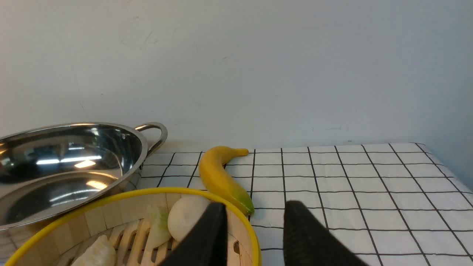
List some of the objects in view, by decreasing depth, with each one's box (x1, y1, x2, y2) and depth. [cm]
stainless steel bowl: [0, 122, 167, 232], 54.6 cm
yellow banana: [199, 146, 254, 215], 46.3 cm
yellow-rimmed basket: [6, 187, 261, 266], 38.7 cm
pale green vegetable: [147, 207, 171, 249], 35.3 cm
white round vegetable: [168, 195, 210, 242], 34.3 cm

